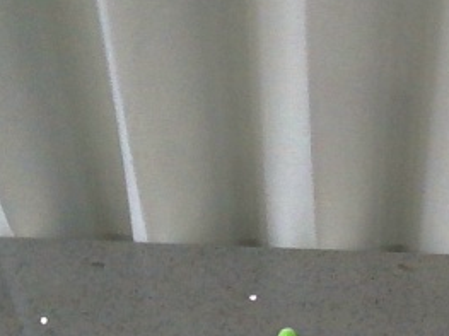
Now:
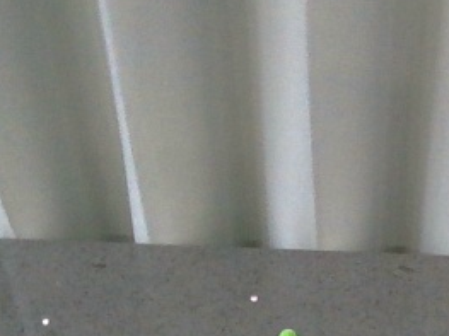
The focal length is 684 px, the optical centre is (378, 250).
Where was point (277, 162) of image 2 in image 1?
[276, 162]
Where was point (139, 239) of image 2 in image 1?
[137, 238]
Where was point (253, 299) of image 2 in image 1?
[252, 298]
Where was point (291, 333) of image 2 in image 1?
[290, 332]
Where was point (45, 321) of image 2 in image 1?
[43, 320]
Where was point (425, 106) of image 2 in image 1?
[425, 105]
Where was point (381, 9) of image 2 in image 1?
[380, 8]
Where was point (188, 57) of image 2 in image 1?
[187, 56]
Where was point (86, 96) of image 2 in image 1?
[85, 95]
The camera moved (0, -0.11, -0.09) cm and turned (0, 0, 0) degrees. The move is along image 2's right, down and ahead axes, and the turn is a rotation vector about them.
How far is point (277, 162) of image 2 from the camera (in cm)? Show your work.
Match in image 1: (276, 162)
Lens distortion: small
With the camera's turn undone = (276, 162) rotated by (0, 0, 0) degrees = (276, 162)
Shift in x = 276 - 277 = -1 px, too small to triangulate
Estimated depth: about 62.3 cm
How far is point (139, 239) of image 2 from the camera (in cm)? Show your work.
Match in image 1: (137, 238)
Lens distortion: small
With the camera's turn undone = (137, 238) rotated by (0, 0, 0) degrees = (137, 238)
Shift in x = 137 - 139 = -2 px, too small to triangulate
Estimated depth: about 65.7 cm
